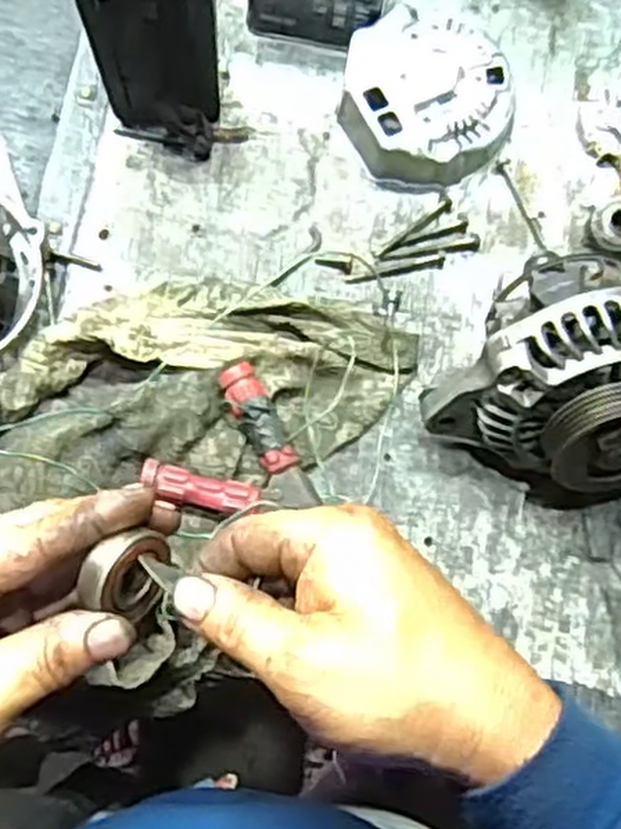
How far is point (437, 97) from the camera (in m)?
0.541
